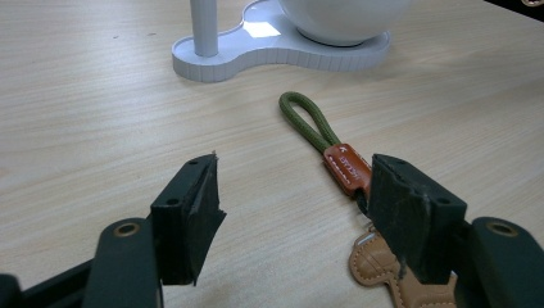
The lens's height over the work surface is 12.7 centimetres.
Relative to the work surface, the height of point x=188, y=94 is 0.0 centimetres.
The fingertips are 4.3 centimetres off the work surface.
